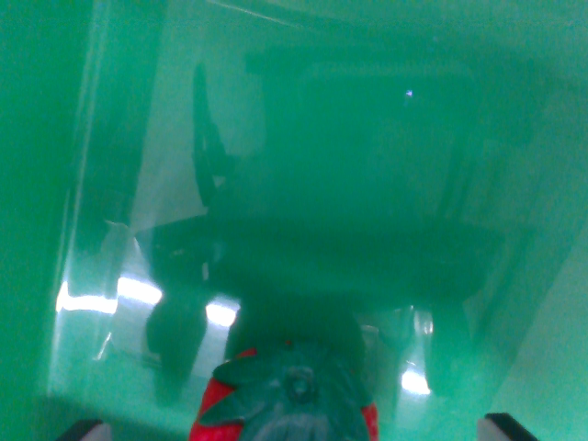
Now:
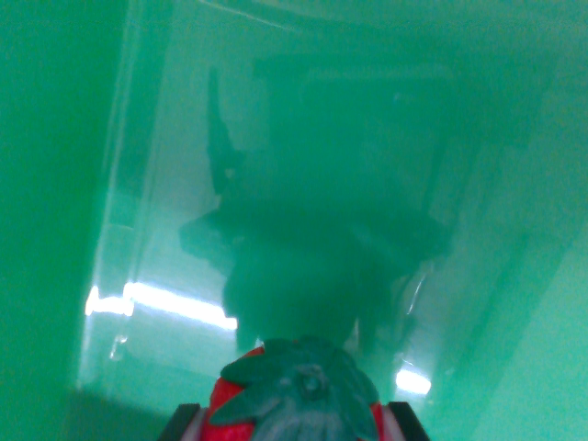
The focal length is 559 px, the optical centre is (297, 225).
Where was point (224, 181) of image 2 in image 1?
moved
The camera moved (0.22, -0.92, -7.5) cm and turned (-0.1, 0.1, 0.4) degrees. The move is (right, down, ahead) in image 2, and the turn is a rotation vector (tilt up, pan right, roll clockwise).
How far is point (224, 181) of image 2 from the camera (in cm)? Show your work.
Same point in image 1: it moved, so can't triangulate
Depth ≈ 16.6 cm
